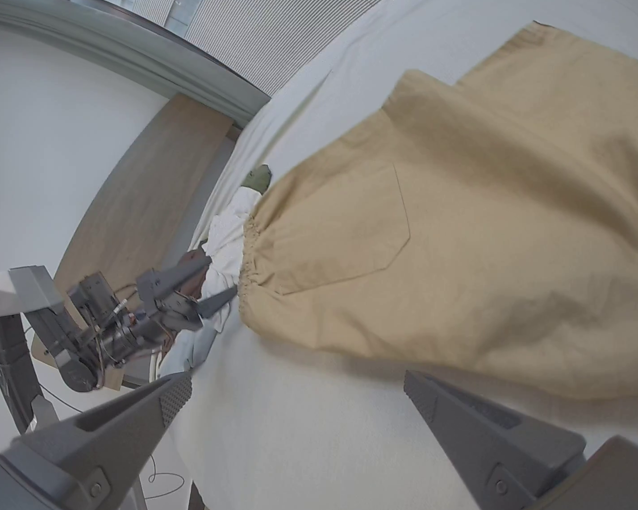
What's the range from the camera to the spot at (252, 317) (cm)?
About 23.2 centimetres.
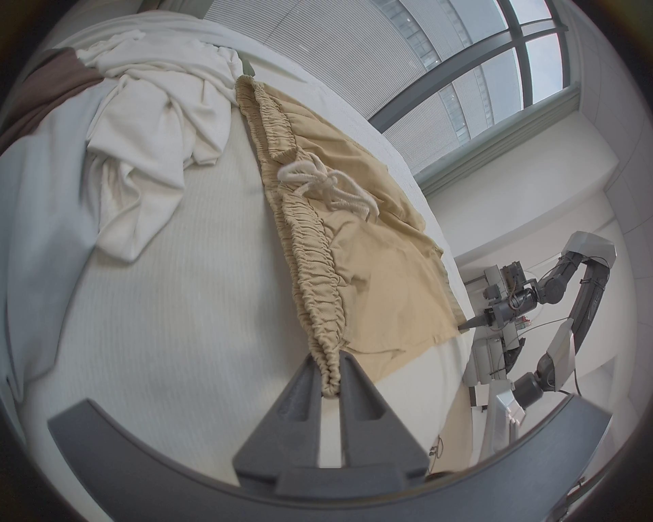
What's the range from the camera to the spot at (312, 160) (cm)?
About 12.7 centimetres.
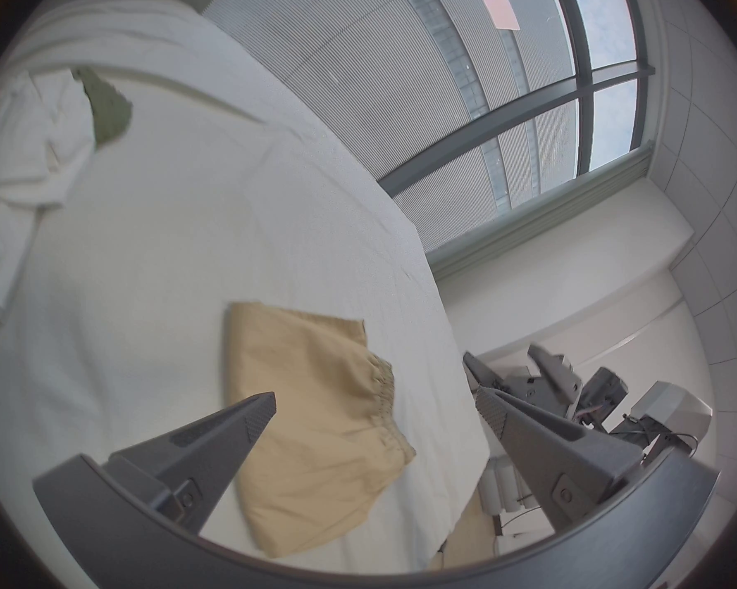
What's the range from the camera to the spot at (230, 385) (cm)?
About 16.3 centimetres.
